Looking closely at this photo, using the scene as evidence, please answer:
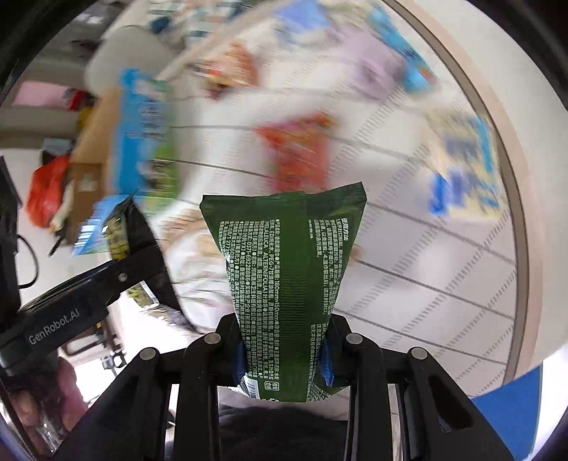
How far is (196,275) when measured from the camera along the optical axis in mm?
217

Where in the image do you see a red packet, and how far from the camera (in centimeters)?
[298, 153], 16.3 centimeters

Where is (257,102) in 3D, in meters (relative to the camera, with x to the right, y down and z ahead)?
(-0.023, -0.130, 0.175)

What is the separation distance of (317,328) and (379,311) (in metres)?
0.091

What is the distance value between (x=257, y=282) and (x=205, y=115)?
0.693ft

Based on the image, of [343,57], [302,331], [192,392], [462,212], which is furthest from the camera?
[343,57]

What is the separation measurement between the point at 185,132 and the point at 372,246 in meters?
0.232

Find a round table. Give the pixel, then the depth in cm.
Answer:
(444,284), 12.3 cm

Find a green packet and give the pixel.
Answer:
(284, 270)

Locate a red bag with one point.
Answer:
(46, 192)

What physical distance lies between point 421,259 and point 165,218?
26.4 centimetres

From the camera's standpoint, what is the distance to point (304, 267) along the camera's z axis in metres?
0.079

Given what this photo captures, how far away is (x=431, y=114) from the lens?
11.6 centimetres

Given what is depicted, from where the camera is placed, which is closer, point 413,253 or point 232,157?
point 413,253

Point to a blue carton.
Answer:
[142, 131]

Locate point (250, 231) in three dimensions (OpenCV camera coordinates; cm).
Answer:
(-1.2, -0.3, 8.4)

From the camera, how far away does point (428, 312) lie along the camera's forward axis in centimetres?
12.9

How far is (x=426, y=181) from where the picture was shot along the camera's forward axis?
0.411 feet

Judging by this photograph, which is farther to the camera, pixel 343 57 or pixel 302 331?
pixel 343 57

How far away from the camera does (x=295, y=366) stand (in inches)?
3.13

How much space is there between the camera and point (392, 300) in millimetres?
141

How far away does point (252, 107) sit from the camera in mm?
178
